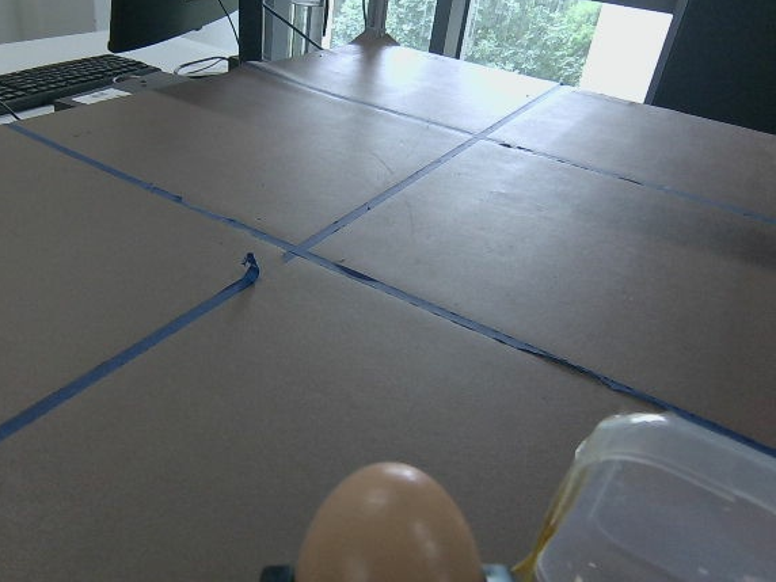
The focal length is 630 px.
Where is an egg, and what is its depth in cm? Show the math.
Position in the image: (385, 528)
Edges: (312, 522), (467, 522)
Span in the image = 467 - 312 = 155 px
Physical span ~ 3.9 cm
Distance from the camera = focal length * physical span / span in the image = 630 * 3.9 / 155 = 15.9 cm
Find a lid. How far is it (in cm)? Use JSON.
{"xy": [647, 502], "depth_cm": 26.8}
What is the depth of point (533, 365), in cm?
42.2
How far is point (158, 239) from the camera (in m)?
0.516
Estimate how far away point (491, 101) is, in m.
0.993
